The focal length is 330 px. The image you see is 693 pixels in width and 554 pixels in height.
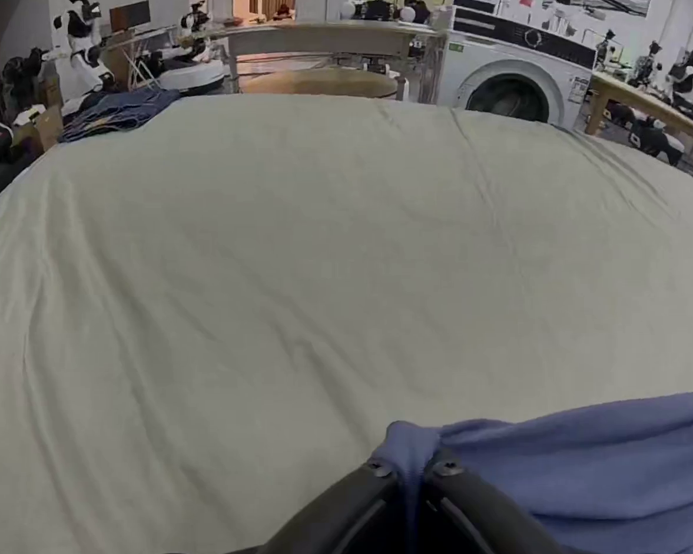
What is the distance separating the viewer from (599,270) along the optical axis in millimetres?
311

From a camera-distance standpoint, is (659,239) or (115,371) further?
(659,239)

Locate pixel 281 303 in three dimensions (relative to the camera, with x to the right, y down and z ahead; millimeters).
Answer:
(-53, 21, 269)

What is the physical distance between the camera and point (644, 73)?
9.599 ft

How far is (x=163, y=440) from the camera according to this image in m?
0.184

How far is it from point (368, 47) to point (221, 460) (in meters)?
1.357

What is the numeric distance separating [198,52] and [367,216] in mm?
3659

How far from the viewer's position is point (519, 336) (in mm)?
248

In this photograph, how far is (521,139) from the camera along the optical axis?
0.610 meters

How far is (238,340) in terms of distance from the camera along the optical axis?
24.2cm

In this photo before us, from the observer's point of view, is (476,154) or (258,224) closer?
(258,224)

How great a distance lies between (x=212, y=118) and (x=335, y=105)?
0.884ft

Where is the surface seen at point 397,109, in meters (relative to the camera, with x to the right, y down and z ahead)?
(0.101, -0.379, 0.692)

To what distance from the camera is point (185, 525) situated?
148 millimetres

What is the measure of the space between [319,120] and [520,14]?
0.915 m

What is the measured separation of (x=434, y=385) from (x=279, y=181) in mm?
313

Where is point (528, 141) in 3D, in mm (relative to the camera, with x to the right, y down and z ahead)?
(375, -298, 607)

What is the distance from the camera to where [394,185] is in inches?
16.34

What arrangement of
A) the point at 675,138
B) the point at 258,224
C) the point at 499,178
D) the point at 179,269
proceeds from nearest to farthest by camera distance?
the point at 179,269
the point at 258,224
the point at 499,178
the point at 675,138

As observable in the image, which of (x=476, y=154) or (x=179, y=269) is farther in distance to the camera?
(x=476, y=154)

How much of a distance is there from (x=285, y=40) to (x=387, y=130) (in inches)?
34.47

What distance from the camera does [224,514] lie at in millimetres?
155

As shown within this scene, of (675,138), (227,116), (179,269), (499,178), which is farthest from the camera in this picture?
(675,138)
